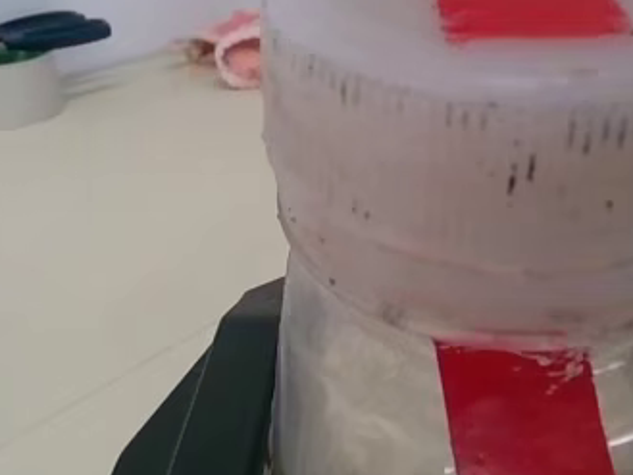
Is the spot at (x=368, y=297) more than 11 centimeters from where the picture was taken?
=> No.
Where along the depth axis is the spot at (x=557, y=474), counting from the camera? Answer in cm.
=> The spot at (x=557, y=474) sits about 5.6 centimeters away.
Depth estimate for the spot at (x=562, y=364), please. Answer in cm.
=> Around 6.1 centimeters.
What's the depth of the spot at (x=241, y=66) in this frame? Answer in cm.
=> Around 64.7 centimeters.
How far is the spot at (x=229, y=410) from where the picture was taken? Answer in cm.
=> I'd say 6.7 centimeters.
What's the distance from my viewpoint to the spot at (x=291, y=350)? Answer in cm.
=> 6.9 centimeters or so.
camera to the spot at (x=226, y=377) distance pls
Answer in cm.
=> The spot at (x=226, y=377) sits about 7.0 centimeters away.
